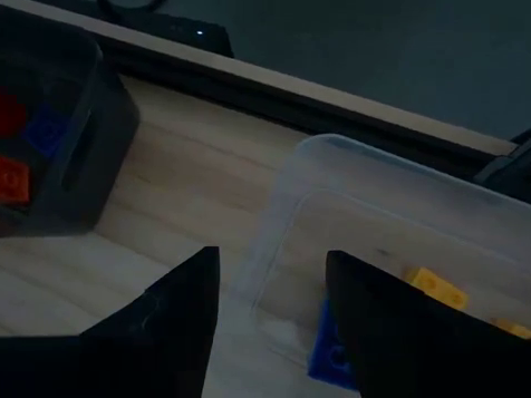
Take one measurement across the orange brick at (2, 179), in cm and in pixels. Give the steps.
True size ≈ 3.5 cm
Endpoints: (2, 156), (2, 203)
Size in pixels = 203 - 156 = 47 px
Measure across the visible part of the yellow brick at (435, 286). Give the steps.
True size ≈ 3.8 cm
Endpoints: (410, 271), (465, 305)
Size in pixels = √((465 - 410)² + (305 - 271)²) = 65 px
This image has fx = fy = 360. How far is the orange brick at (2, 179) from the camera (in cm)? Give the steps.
Distance from the camera = focal length · true size / size in pixels = 360 · 3.5 / 47 = 26.8 cm
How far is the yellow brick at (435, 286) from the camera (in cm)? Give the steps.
Distance from the camera = focal length · true size / size in pixels = 360 · 3.8 / 65 = 21.0 cm
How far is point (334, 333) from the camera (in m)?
0.221
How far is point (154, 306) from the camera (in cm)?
6.8
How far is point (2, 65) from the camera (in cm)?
32.6
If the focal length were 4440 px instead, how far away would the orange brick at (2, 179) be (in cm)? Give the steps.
Distance from the camera = focal length · true size / size in pixels = 4440 · 3.5 / 47 = 330.6 cm
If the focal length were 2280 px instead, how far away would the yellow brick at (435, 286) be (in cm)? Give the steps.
Distance from the camera = focal length · true size / size in pixels = 2280 · 3.8 / 65 = 133.3 cm
